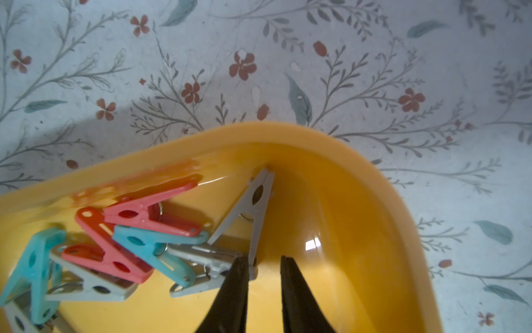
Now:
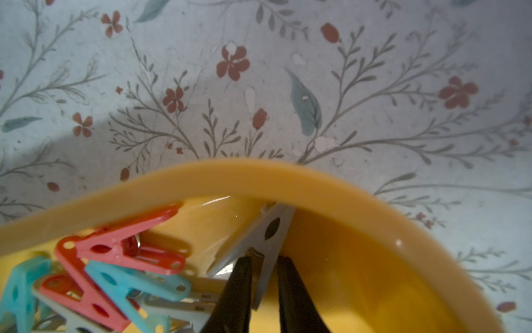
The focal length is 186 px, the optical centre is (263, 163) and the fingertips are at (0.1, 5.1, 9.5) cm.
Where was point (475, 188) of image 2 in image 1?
[423, 172]
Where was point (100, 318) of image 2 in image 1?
[121, 273]
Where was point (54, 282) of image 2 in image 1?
[70, 251]
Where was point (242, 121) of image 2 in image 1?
[249, 113]
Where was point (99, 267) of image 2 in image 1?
[124, 230]
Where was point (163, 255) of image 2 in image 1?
[182, 222]
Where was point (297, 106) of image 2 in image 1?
[293, 104]
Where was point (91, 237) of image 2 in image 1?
[118, 204]
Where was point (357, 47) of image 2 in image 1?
[340, 61]
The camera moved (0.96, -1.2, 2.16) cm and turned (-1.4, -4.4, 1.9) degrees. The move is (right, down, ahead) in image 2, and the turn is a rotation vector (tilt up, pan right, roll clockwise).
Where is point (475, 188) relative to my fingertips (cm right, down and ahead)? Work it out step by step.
In image 1: (423, 172)
Lens distortion: small
Corrected for the turn = (423, 172) rotated by (1.4, 4.4, -1.9) degrees = (450, 162)
Shift in y = 162 - 188 = -26 px
Pixels from centre = 162 - 163 = -1 px
Depth = (focal length * move down - pixels from centre * move ahead) / shift = (186 * (-1.2) - (-1) * 2.16) / (-26) = (-223.2 - (-2.16)) / (-26) = -221.04 / (-26) = 8.5 cm
Right of the camera = (x - centre x) * depth / focal length = (475 - 263) * 8.5 / 186 = 9.7 cm
Down from the camera = (y - centre y) * depth / focal length = (188 - 163) * 8.5 / 186 = 1.1 cm
From the fingertips = (right, down, depth) - fingertips = (9.7, 1.1, 8.5) - (0.1, 5.1, 9.5) = (9.6, -4.0, -1.0) cm
If I closed now, would that point be between the fingertips? no
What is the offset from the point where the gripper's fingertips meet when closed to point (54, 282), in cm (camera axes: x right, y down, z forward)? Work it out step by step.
In image 1: (70, 251)
Lens distortion: small
Corrected for the turn = (70, 251) rotated by (1.4, 4.4, -1.9) degrees = (102, 245)
Shift in x = 102 - 54 = 48 px
Pixels from centre = 102 - 263 = -161 px
Depth = (focal length * move right - pixels from centre * move ahead) / shift = (186 * 0.96 - (-161) * 2.16) / 48 = (178.56 - (-347.76)) / 48 = 526.32 / 48 = 11.0 cm
Right of the camera ≈ -12.4 cm
Down from the camera ≈ 6.6 cm
From the fingertips = (right, down, depth) - fingertips = (-12.4, 6.6, 11.0) - (0.1, 5.1, 9.5) = (-12.5, 1.5, 1.5) cm
If I closed now, would that point be between the fingertips? no
